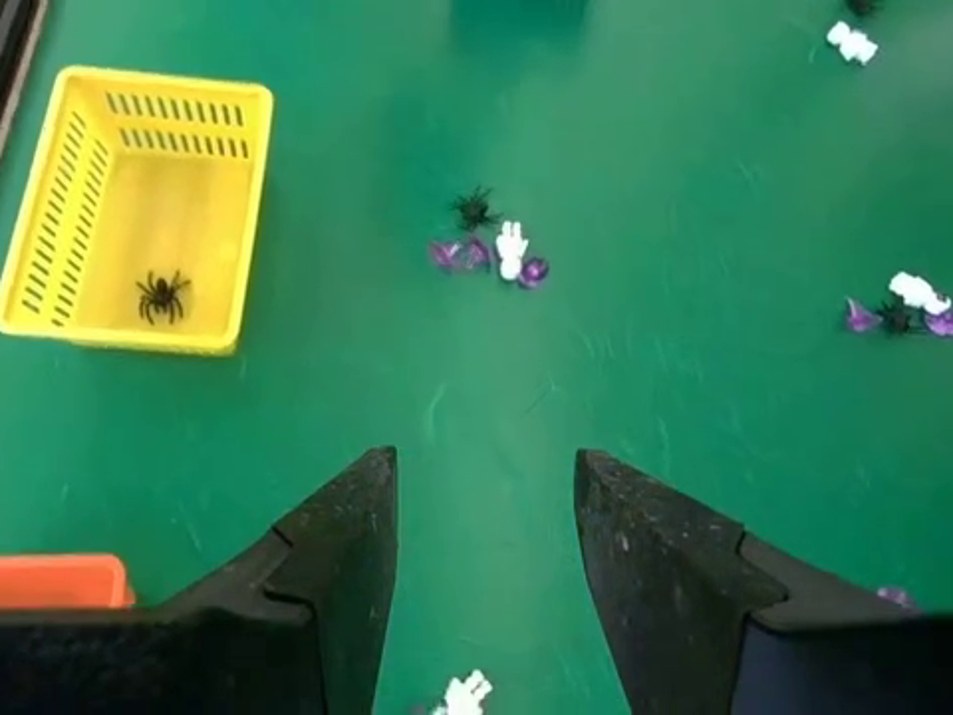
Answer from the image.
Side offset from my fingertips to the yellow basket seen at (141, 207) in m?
0.18 to the left
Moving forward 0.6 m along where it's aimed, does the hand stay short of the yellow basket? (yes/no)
No
